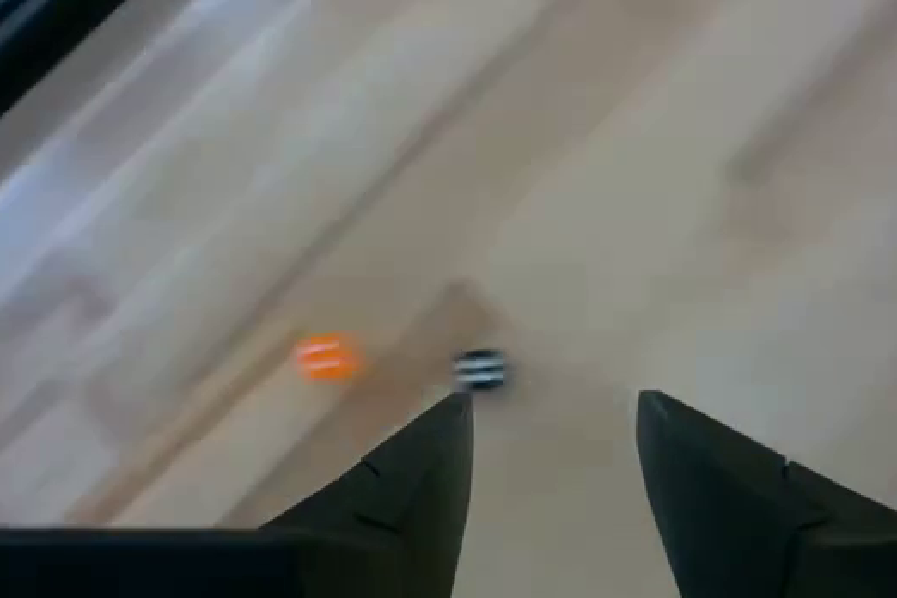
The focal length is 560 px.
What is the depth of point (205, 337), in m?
0.21
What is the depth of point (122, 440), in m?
0.21
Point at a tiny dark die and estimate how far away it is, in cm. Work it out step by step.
Position in the image: (482, 368)
Edge pixels: (456, 373), (506, 367)
Apparent size = sqrt((506 - 456)^2 + (373 - 367)^2) = 50 px
Actual size ≈ 1.7 cm
Depth = focal length * actual size / apparent size = 560 * 1.7 / 50 = 19.0 cm
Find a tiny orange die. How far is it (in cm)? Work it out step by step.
Position in the image: (322, 358)
Edge pixels: (296, 357), (356, 357)
Apparent size = 356 - 296 = 60 px
Actual size ≈ 2.1 cm
Depth = focal length * actual size / apparent size = 560 * 2.1 / 60 = 19.6 cm
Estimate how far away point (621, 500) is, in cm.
19.3
